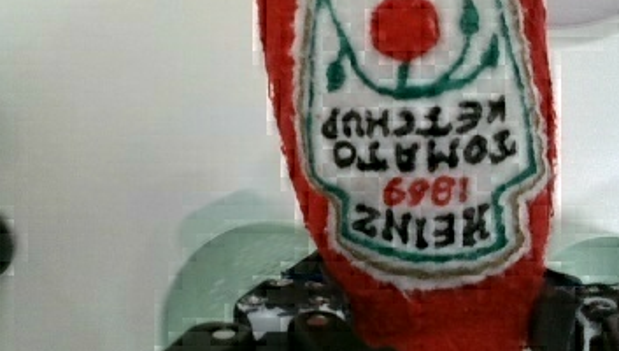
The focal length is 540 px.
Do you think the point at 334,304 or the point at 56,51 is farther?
the point at 56,51

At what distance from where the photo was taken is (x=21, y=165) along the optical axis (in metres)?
0.414

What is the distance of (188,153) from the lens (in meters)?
0.425

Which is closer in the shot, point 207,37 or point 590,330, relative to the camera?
point 590,330

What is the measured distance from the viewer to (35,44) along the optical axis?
1.346 feet

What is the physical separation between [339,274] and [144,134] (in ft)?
1.063

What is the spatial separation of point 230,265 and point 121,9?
0.215 meters

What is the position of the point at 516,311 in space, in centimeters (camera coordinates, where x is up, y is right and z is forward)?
(-3.4, 5.1, 13.5)

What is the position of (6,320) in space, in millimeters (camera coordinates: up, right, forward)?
(-111, -233, 419)

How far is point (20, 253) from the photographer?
41.7 cm

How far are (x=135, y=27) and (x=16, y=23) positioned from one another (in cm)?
8.8

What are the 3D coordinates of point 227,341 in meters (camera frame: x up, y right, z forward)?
(-0.031, -0.015, 0.101)

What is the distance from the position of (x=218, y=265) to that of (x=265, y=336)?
323mm

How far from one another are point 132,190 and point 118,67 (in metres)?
0.095

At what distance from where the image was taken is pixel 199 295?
0.429 meters

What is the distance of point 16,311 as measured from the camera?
419mm

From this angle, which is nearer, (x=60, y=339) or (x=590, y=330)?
(x=590, y=330)

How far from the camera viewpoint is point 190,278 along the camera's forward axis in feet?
1.405

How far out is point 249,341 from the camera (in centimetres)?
10.5

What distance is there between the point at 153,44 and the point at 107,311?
0.211 m

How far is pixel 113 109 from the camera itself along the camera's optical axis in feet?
1.371
